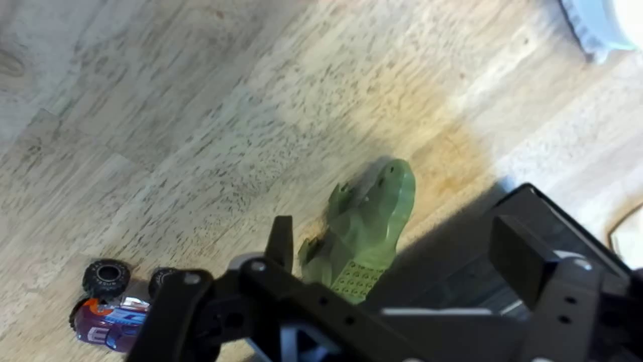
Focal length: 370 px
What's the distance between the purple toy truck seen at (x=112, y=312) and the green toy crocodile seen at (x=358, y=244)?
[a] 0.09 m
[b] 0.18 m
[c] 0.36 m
[b] 0.18 m
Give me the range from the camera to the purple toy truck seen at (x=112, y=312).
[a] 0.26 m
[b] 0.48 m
[a] 0.26 m
